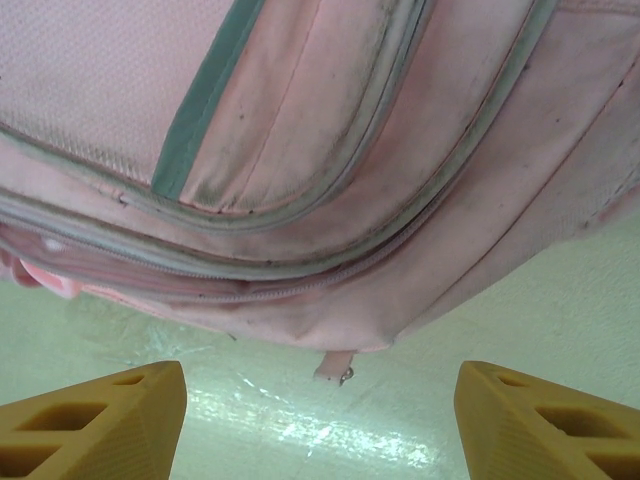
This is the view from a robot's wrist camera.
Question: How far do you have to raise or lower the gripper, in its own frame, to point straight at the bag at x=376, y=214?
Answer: up by 0.023 m

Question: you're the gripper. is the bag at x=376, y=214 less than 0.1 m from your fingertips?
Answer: yes

